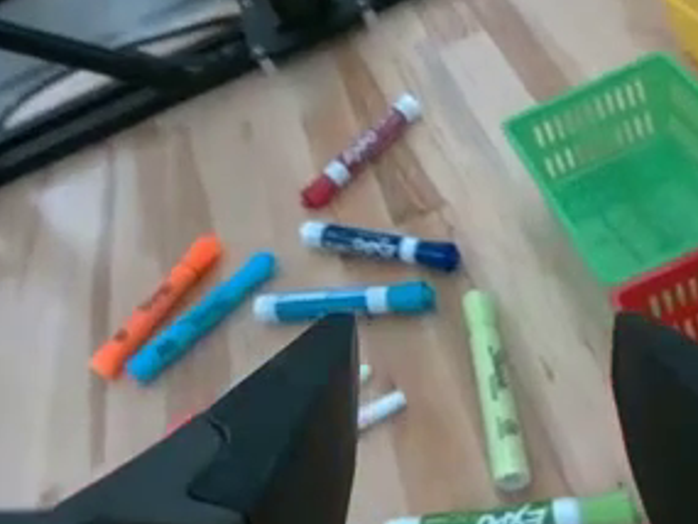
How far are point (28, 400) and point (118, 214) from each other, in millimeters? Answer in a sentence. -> Point (28, 400) and point (118, 214) are 177mm apart.
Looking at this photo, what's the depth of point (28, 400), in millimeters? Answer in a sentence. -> The z-distance from the camera to point (28, 400) is 578mm.
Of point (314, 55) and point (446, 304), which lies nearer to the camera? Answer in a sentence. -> Of point (314, 55) and point (446, 304), nearest the camera position is point (446, 304).
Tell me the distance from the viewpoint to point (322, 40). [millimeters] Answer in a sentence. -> The depth of point (322, 40) is 749mm.
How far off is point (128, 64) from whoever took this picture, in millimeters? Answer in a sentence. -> The picture puts point (128, 64) at a depth of 744mm.
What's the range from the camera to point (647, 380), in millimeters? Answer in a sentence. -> The camera depth at point (647, 380) is 91mm.
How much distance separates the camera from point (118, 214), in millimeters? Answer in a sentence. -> The camera sees point (118, 214) at a depth of 687mm.
